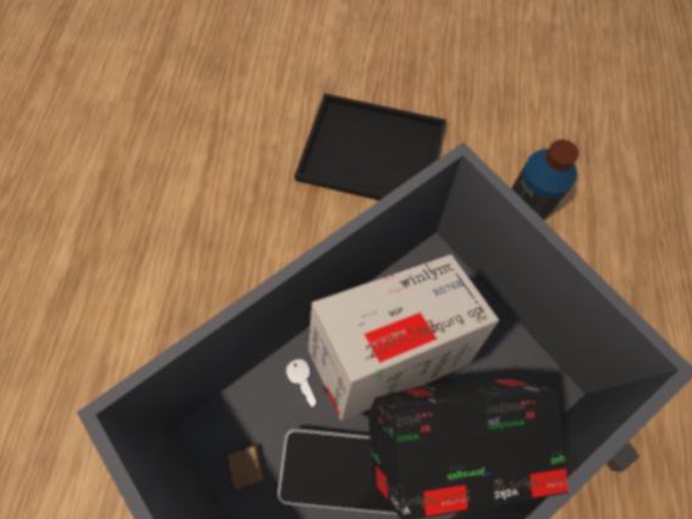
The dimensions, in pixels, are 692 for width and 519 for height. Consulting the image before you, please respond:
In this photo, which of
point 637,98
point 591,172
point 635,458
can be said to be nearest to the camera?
point 635,458

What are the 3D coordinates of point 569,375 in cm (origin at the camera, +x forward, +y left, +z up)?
(52.4, -23.9, -12.4)

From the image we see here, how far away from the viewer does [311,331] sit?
15.05 inches

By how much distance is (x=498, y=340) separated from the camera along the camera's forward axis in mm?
543

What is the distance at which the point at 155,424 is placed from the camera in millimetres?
470

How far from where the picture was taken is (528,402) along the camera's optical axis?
0.337 meters

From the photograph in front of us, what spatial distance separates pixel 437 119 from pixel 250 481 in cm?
47.9

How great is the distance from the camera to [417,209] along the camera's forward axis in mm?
475

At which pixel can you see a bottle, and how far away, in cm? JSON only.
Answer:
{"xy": [548, 177], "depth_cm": 51.3}

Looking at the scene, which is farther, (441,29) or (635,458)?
(441,29)

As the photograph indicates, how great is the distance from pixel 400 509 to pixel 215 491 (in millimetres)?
253

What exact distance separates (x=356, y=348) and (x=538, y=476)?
0.497 feet

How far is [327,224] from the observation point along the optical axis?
1.981ft

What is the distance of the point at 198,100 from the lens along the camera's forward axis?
67.6cm

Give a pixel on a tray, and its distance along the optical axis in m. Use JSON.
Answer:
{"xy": [367, 147], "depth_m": 0.639}

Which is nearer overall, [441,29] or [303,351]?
[303,351]

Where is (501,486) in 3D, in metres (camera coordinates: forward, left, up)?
(0.327, -0.104, -0.151)

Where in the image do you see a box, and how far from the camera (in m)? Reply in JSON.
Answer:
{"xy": [466, 446], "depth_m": 0.326}

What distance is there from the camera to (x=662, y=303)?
0.556 meters

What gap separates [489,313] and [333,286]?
0.179 m
